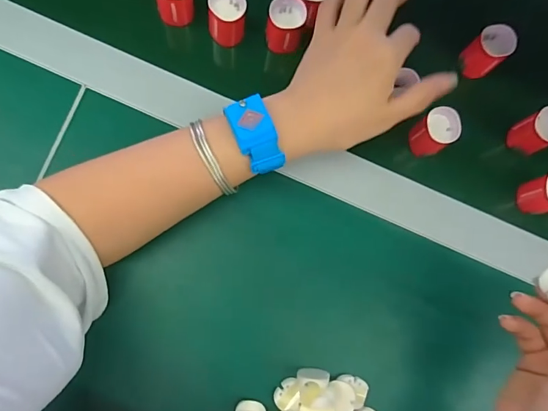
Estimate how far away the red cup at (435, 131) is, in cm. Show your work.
Opposite edges: (409, 148), (459, 116)
Real size ≈ 5.1 cm
Size in the image = sqrt((459 - 409)^2 + (148 - 116)^2) = 59 px
Focal length ≈ 410 px
Distance = focal length * real size / size in the image = 410 * 5.1 / 59 = 35.4 cm
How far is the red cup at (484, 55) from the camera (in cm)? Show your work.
Opposite edges: (461, 75), (514, 30)
Real size ≈ 6.0 cm
Size in the image = sqrt((514 - 461)^2 + (75 - 30)^2) = 70 px
Distance = focal length * real size / size in the image = 410 * 6.0 / 70 = 35.1 cm
